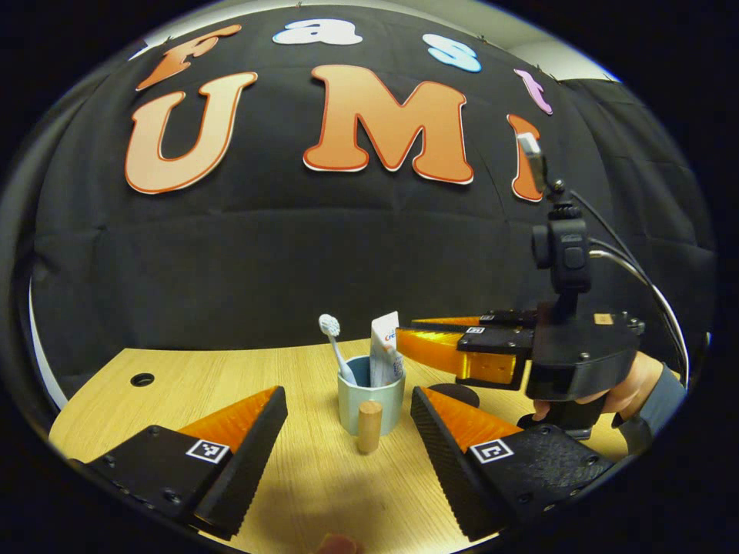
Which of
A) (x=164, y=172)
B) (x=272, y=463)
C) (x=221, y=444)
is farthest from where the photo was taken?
(x=164, y=172)

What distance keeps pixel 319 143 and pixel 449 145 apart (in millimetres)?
293

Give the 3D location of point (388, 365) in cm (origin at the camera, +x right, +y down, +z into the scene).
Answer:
(2.3, 11.2, 25.9)

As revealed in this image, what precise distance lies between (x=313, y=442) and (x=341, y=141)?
0.564m

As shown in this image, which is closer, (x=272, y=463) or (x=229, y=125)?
(x=272, y=463)

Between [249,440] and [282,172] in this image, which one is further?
[282,172]

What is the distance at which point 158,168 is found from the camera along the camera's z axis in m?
0.310

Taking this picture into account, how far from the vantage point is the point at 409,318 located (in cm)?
58.3

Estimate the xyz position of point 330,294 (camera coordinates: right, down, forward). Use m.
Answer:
(-0.080, 0.041, 0.501)

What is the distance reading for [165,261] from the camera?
1.216ft

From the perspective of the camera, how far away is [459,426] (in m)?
0.089

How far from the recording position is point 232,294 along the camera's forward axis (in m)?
0.436

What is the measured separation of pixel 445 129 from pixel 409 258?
14.21 inches

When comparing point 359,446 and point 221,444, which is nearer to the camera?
point 221,444

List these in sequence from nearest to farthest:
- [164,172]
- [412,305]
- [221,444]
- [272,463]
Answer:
1. [221,444]
2. [272,463]
3. [164,172]
4. [412,305]

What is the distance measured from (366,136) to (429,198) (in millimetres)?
198

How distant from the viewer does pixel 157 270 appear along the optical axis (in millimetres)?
368

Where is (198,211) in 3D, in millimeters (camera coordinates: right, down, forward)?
(-318, -146, 370)

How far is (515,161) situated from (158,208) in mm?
882

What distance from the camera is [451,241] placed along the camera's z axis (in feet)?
1.800

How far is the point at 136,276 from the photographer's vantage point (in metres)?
0.352

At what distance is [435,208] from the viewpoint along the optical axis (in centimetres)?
51.1

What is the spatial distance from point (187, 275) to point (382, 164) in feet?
1.538
